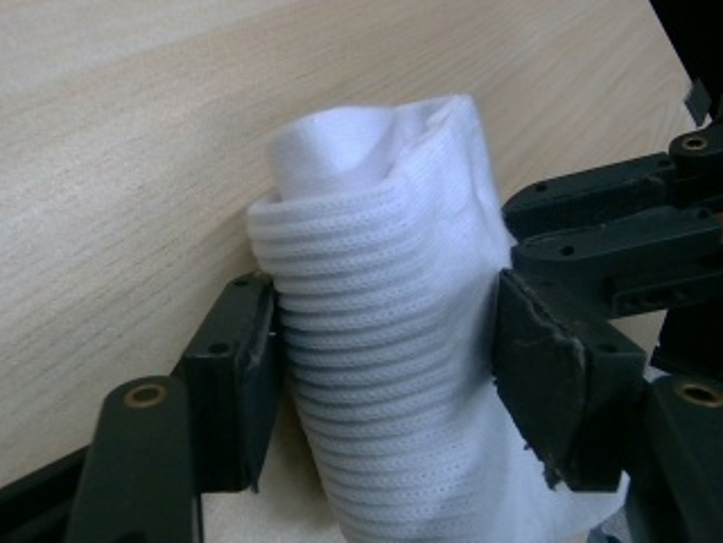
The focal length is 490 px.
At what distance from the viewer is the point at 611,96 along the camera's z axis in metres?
0.267

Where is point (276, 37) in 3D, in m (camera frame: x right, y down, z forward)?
(-0.024, -0.066, 0.137)

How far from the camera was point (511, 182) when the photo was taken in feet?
0.626

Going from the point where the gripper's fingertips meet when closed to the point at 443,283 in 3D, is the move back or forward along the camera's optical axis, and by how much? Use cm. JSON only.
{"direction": "back", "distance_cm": 3.0}

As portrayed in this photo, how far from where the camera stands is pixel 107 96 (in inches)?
4.13

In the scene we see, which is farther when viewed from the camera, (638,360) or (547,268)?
(547,268)

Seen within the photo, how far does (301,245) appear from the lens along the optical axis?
7.7cm

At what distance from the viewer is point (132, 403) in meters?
0.062

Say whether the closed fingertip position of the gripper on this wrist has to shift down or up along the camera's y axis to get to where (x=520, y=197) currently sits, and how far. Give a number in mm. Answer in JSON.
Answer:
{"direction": "up", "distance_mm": 26}

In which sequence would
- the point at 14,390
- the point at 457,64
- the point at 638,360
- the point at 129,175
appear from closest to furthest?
the point at 638,360 < the point at 14,390 < the point at 129,175 < the point at 457,64

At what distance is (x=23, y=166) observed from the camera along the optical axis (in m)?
0.092

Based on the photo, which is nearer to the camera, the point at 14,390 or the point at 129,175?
the point at 14,390

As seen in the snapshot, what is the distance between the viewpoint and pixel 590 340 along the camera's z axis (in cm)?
6.6

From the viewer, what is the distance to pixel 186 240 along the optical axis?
0.109m

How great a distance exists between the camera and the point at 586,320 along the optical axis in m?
0.072

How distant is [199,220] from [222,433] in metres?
0.060

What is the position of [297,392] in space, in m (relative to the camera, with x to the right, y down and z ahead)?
(-0.012, 0.022, 0.090)

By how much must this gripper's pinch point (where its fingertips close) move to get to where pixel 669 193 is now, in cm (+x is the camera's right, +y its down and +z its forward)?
(7.0, -2.7, 1.0)

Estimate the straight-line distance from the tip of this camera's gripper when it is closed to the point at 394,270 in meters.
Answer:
0.037

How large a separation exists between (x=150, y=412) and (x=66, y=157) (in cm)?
6.4

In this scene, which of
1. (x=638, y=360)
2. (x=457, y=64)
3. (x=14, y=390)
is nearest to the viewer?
(x=638, y=360)

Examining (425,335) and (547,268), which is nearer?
(425,335)

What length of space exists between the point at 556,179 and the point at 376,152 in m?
0.066

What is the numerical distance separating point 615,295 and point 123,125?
0.113 meters

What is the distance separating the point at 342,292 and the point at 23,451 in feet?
0.204

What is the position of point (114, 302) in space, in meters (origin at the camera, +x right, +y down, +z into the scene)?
(-0.050, 0.006, 0.097)

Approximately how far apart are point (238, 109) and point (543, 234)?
0.083 metres
